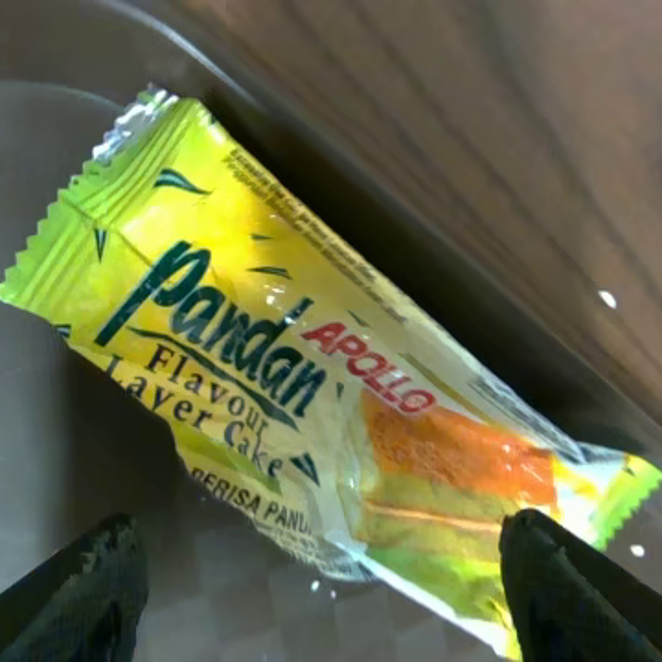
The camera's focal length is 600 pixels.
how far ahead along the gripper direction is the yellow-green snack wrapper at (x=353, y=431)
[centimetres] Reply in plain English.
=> Along the tool axis, the yellow-green snack wrapper at (x=353, y=431) sits beyond the tool tip by 2.9 centimetres.
